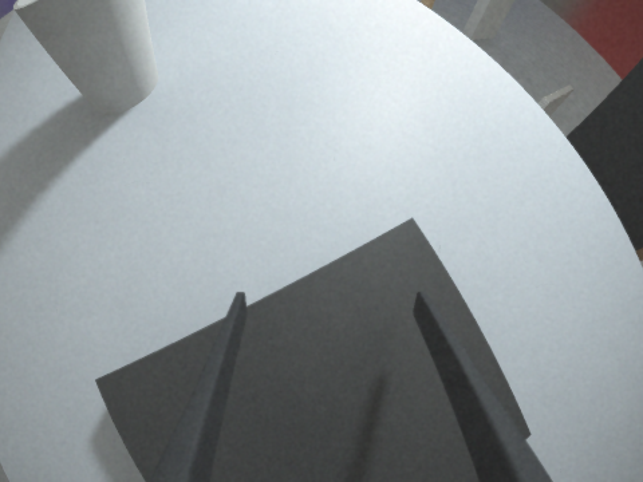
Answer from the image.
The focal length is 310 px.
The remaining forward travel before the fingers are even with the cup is 7.2 cm.
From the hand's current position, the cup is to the left.
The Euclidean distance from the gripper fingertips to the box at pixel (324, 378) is 3.2 cm.
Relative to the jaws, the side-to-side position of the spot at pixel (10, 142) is 27.5 cm left.
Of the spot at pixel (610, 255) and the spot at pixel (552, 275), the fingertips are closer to the spot at pixel (552, 275).
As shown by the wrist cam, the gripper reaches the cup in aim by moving up.
